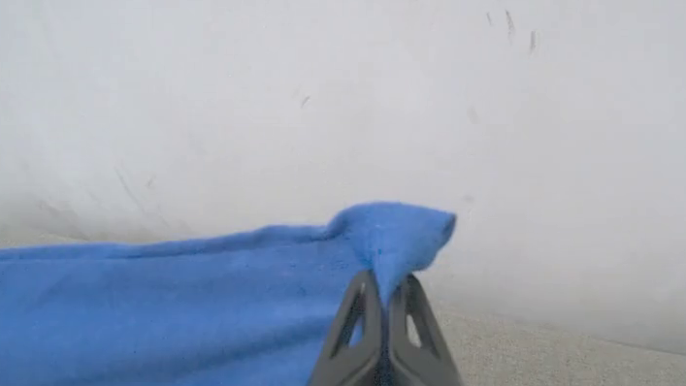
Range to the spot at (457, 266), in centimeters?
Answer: 50.5 cm.
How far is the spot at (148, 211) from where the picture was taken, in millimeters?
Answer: 611 mm.
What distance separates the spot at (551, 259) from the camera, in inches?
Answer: 18.2 in.
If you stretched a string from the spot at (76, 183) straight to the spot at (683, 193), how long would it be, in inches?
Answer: 25.8 in.
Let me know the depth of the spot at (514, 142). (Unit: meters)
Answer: 0.392 m.
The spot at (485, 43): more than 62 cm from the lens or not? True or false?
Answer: False.
